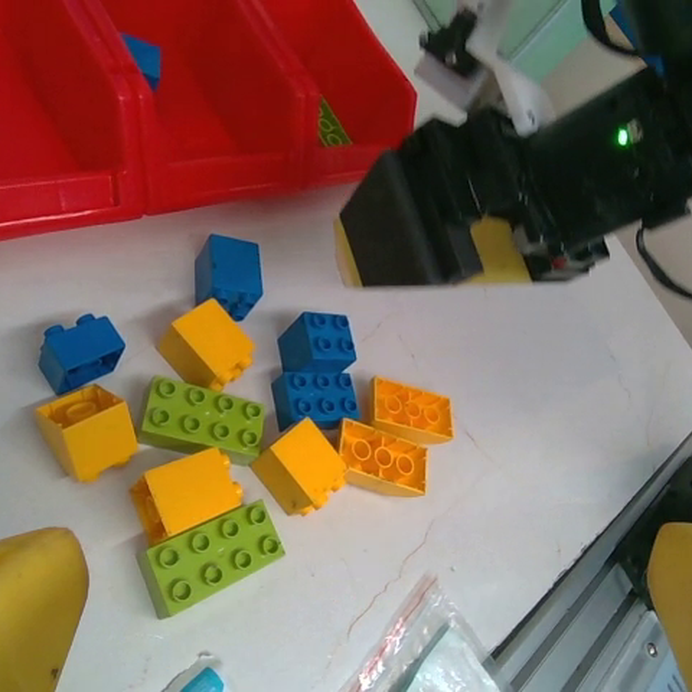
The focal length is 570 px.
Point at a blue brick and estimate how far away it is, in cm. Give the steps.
Location: (78, 353)
Edge pixels: (40, 369), (115, 332)
Size in pixels = √((115 − 40)² + (369 − 332)²) = 84 px
Actual size ≈ 4.0 cm
Distance from the camera = focal length × actual size / size in pixels = 570 × 4.0 / 84 = 27.1 cm
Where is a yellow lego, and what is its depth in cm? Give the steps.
Location: (85, 426)
Edge pixels: (52, 450), (128, 412)
Size in pixels = √((128 − 52)² + (450 − 412)²) = 85 px
Actual size ≈ 3.8 cm
Distance from the camera = focal length × actual size / size in pixels = 570 × 3.8 / 85 = 25.5 cm
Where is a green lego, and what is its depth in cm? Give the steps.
Location: (198, 562)
Edge pixels: (148, 587), (275, 529)
Size in pixels = √((275 − 148)² + (587 − 529)²) = 140 px
Actual size ≈ 6.5 cm
Distance from the camera = focal length × actual size / size in pixels = 570 × 6.5 / 140 = 26.5 cm
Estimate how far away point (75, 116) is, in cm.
31.7
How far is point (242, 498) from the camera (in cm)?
31.1
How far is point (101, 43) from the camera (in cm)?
29.7
